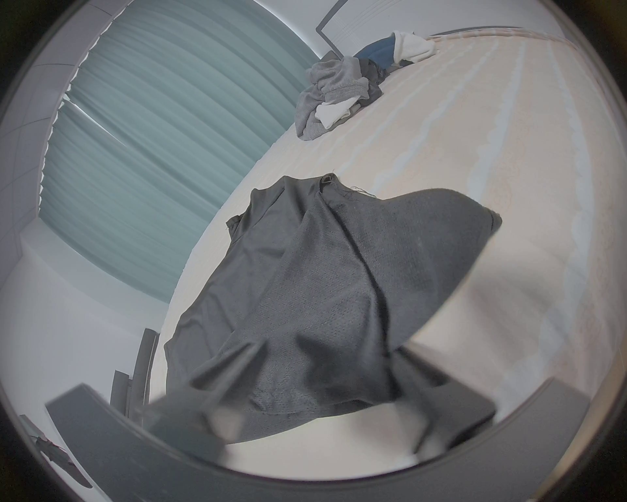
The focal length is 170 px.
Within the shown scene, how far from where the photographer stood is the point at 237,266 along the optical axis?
0.267 meters

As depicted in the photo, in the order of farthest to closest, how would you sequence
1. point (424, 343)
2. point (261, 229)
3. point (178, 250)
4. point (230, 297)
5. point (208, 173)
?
1. point (178, 250)
2. point (208, 173)
3. point (261, 229)
4. point (230, 297)
5. point (424, 343)

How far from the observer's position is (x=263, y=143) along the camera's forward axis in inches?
51.45

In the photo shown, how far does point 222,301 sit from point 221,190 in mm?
1502

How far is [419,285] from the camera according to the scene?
0.264 feet

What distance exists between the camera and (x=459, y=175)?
0.304 ft

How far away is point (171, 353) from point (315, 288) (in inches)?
19.96

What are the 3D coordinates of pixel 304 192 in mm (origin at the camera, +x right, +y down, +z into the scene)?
(-12, -84, 234)

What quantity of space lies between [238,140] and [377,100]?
1384 millimetres

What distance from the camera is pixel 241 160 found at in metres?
1.326

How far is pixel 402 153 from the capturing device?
0.473 feet

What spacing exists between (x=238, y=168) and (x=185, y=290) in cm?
118.4

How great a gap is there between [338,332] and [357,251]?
0.192 feet

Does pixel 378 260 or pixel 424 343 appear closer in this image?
pixel 424 343

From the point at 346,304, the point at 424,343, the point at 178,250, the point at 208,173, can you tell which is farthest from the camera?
the point at 178,250

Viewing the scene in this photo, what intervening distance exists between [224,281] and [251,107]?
1.538 metres

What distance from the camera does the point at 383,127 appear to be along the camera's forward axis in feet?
0.630

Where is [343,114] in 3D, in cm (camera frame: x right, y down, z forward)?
(6.4, -28.5, 29.0)

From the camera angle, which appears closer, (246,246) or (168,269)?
(246,246)

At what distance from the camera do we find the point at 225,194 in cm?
143.6

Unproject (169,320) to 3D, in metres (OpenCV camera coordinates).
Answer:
(-0.688, 0.329, 0.625)

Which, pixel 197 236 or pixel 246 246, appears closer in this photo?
pixel 246 246

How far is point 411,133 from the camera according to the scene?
5.87 inches
